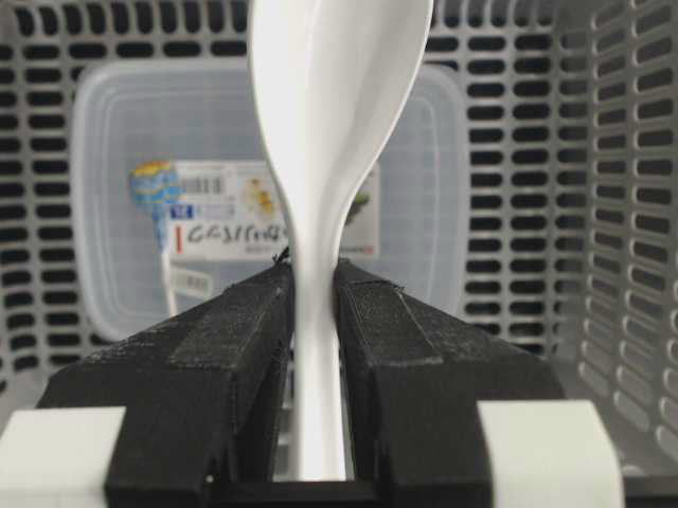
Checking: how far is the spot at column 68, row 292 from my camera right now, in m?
0.453

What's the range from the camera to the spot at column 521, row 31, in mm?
431

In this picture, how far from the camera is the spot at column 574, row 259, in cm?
45.2

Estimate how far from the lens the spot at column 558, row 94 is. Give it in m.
0.434

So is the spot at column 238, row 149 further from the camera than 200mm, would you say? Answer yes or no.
yes

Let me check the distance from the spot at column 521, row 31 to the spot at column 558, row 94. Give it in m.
0.047

